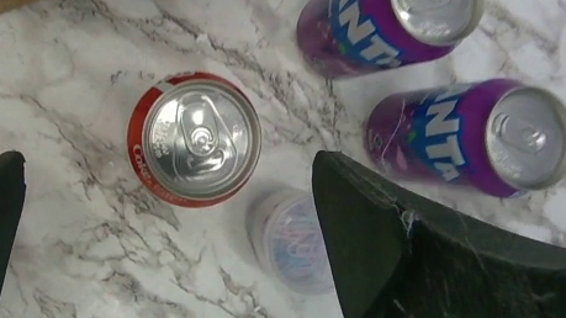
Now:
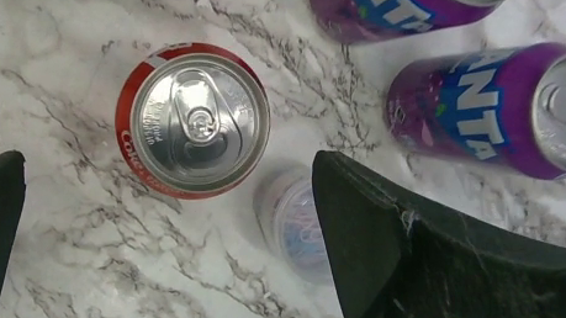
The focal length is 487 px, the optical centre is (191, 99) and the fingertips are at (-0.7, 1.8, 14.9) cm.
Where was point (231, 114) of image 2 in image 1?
[228, 133]
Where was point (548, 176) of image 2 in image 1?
[503, 194]
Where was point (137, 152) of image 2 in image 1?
[147, 163]
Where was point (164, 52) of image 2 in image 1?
[171, 79]
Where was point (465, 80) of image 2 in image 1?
[432, 110]
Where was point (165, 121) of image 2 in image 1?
[172, 137]
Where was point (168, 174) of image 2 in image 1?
[173, 183]
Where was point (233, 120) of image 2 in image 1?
[230, 138]
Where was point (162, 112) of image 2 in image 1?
[169, 130]
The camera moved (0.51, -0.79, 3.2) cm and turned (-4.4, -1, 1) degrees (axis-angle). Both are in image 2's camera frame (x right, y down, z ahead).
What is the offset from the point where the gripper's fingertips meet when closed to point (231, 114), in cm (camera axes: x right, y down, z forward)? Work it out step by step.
Same point in image 1: (228, 133)
Lens distortion: small
Corrected for the turn = (228, 133) rotated by (4.4, 1, -1) degrees = (237, 95)
Shift in y = 95 - 114 = -19 px
Pixels from centre = 95 - 99 = -4 px
Depth = (focal length * move down - pixels from centre * move ahead) / shift = (487 * (-0.79) - (-4) * 3.2) / (-19) = (-384.73 - (-12.8)) / (-19) = -371.93 / (-19) = 19.6 cm
Right of the camera = (x - centre x) * depth / focal length = (231 - 191) * 19.6 / 487 = 1.6 cm
Down from the camera = (y - centre y) * depth / focal length = (114 - 99) * 19.6 / 487 = 0.6 cm
Offset = (right, down, depth) - fingertips = (1.6, 0.6, 19.6) - (-0.7, 1.8, 14.9) = (2.3, -1.2, 4.7) cm
Between the fingers? no
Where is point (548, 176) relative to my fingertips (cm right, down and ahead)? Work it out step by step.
Same point in image 1: (503, 194)
Lens distortion: small
Corrected for the turn = (503, 194) rotated by (4.4, 1, -1) degrees = (513, 151)
Shift in x = 513 - 548 = -35 px
Pixels from centre = 513 - 191 = 322 px
Depth = (focal length * move right - pixels from centre * move ahead) / shift = (487 * 0.51 - 322 * 3.2) / (-35) = (248.37 - 1030.4) / (-35) = -782.03 / (-35) = 22.3 cm
Right of the camera ~ 16.6 cm
Down from the camera ~ 3.6 cm
Offset = (right, down, depth) - fingertips = (16.6, 3.6, 22.3) - (-0.7, 1.8, 14.9) = (17.3, 1.8, 7.4) cm
Between the fingers? no
